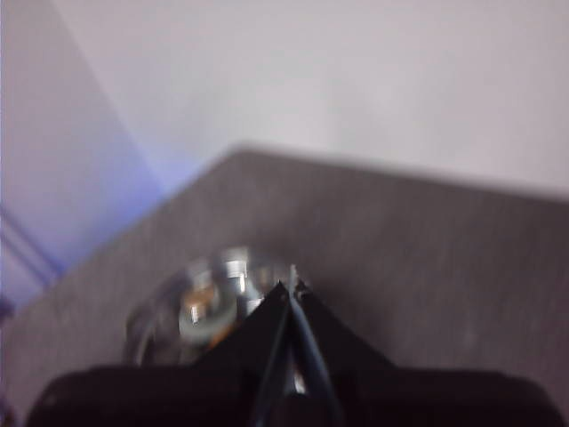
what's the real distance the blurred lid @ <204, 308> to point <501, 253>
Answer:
approx. 0.462 meters
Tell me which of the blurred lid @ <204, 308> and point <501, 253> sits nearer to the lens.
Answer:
the blurred lid @ <204, 308>
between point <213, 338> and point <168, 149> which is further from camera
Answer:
point <168, 149>
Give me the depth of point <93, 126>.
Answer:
approx. 1.453 meters
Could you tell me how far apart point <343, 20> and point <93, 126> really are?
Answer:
approx. 1.086 meters
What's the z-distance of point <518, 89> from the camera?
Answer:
approx. 0.624 meters
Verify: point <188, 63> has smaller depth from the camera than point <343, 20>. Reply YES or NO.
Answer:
NO
